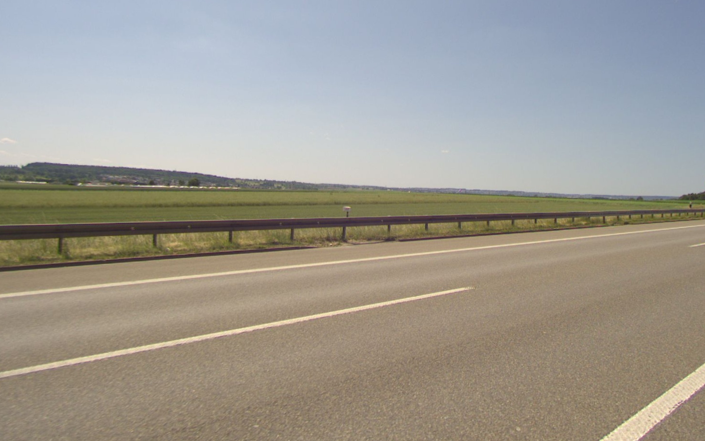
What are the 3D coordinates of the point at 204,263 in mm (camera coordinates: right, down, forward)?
(-3322, 926, 10911)

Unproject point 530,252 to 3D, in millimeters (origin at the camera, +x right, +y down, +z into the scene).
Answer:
(5022, 862, 13274)

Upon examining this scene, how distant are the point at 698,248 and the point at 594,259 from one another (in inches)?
214

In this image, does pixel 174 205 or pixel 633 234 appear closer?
pixel 633 234

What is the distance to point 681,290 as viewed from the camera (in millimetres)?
7783

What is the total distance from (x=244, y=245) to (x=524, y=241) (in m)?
9.66

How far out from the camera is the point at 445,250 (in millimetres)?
13599

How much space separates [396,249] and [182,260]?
584cm

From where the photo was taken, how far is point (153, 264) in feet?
34.9

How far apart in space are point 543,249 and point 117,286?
11.4m

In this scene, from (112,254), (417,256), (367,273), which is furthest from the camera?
(417,256)

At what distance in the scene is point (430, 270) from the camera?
9942 mm

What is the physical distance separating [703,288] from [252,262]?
8.80 metres

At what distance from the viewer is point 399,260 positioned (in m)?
11.7

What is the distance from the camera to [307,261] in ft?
37.1

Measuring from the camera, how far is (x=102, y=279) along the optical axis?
28.6 ft

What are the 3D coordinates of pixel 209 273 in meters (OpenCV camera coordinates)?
(-2.81, 1.00, 9.56)

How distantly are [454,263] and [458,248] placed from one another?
3.36 meters

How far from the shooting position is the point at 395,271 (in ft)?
31.7

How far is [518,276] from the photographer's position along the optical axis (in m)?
9.12

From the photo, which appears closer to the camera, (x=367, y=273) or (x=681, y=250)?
(x=367, y=273)

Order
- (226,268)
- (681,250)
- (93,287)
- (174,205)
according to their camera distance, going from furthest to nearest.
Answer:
(174,205) → (681,250) → (226,268) → (93,287)

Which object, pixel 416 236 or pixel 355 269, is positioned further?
pixel 416 236
